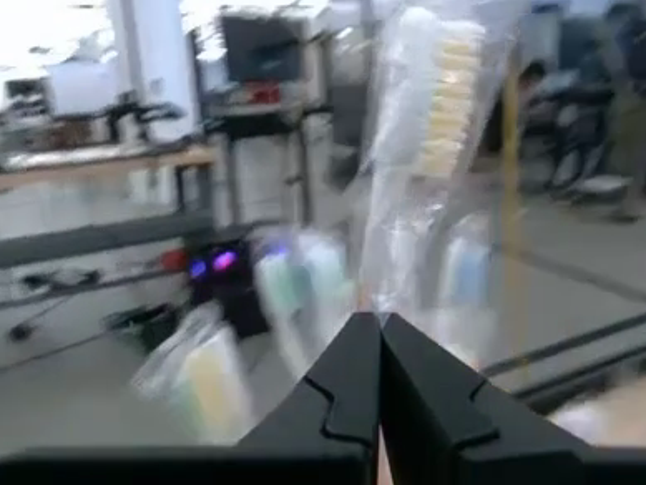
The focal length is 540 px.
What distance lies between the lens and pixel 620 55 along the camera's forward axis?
4.345 m

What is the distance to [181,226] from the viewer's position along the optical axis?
244.6 centimetres

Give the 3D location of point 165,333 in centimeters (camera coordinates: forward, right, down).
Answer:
(245.4, -71.9, 41.3)

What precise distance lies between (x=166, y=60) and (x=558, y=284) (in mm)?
3109

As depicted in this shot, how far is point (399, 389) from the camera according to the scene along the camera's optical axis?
8.2 cm

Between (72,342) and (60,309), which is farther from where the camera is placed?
(60,309)

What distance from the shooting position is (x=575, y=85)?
14.453 ft

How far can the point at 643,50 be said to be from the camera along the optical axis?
4.346 meters

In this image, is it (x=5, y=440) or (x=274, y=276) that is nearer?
(x=274, y=276)

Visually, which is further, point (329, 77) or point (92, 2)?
point (92, 2)

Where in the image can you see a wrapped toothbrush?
[439,100]

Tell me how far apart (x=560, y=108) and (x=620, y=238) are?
145.5 centimetres

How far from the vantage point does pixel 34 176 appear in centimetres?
211.7

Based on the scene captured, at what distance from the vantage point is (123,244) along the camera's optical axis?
92.54 inches

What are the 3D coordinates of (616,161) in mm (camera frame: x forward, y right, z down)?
(4380, 2411, -661)

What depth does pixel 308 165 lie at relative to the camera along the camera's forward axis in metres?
3.376

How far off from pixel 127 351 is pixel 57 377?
30.0 cm

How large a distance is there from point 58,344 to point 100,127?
1341mm
